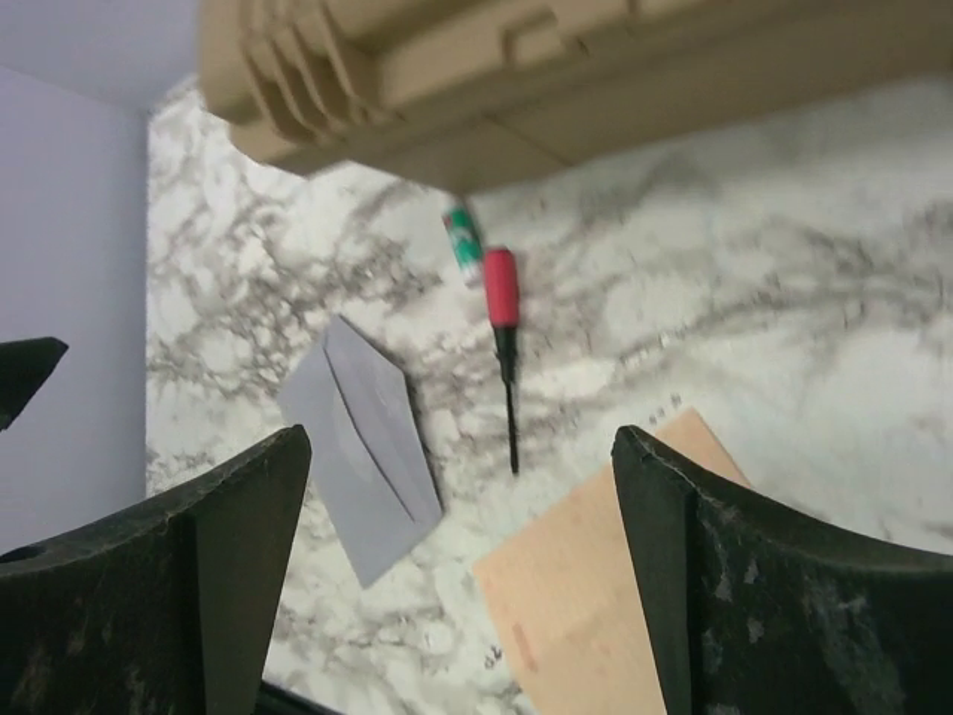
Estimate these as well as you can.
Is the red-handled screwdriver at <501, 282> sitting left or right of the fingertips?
right
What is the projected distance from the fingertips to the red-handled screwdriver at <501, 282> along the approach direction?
around 9.0 inches
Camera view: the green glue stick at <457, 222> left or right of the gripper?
left
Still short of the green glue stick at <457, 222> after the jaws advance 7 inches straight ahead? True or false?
true
